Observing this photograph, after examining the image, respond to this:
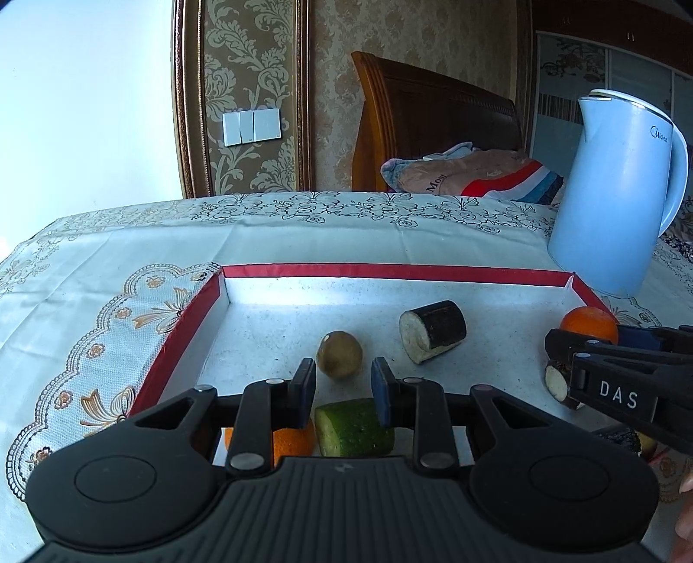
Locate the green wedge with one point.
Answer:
(353,427)

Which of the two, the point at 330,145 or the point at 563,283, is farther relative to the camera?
the point at 330,145

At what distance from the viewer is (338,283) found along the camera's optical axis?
0.826 feet

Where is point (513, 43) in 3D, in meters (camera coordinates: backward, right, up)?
(-1.772, 1.374, 1.959)

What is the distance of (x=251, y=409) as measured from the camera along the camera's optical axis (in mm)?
82

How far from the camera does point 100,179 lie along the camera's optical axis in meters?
0.61

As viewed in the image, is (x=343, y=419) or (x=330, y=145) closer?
(x=343, y=419)

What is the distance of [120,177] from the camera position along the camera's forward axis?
636mm

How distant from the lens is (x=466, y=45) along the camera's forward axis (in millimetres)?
1388

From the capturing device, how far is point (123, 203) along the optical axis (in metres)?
0.67

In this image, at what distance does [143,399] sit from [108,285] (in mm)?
213

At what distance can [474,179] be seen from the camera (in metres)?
1.01

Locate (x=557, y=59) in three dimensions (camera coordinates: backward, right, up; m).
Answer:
(-2.192, 2.252, 2.394)

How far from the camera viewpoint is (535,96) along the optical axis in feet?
8.18

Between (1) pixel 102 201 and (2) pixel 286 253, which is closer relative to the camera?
(2) pixel 286 253

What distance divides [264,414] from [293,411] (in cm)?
2.2

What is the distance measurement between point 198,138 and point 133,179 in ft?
0.65

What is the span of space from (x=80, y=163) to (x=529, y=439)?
2.978ft
